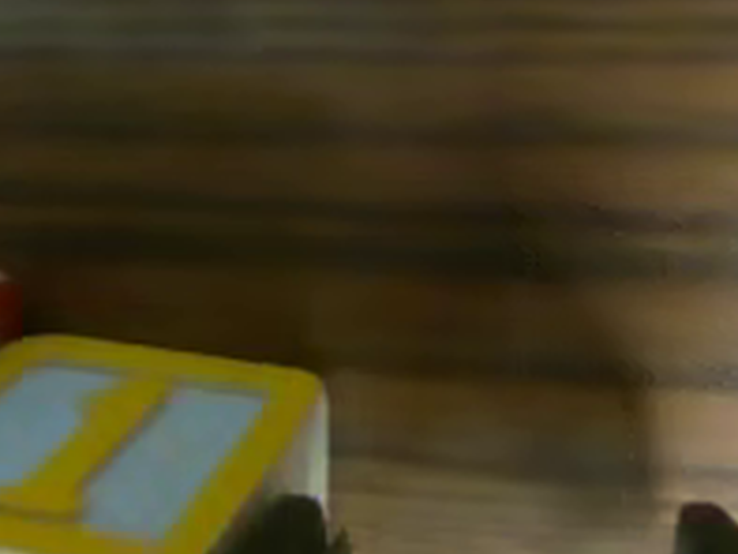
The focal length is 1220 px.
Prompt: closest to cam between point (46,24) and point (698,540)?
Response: Point (698,540).

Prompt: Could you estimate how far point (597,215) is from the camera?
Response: Around 99 millimeters.

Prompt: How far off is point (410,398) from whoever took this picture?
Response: Around 110 millimeters.

